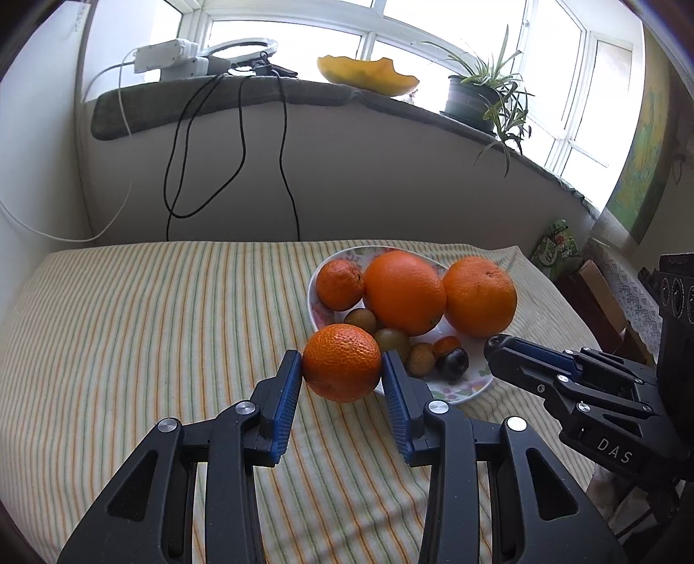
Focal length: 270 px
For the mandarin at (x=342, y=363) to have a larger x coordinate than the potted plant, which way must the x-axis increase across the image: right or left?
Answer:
left
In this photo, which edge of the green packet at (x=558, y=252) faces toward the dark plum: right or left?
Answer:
left
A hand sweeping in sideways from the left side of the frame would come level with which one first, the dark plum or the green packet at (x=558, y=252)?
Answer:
the dark plum
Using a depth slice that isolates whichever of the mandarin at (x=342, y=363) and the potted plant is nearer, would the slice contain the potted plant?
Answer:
no
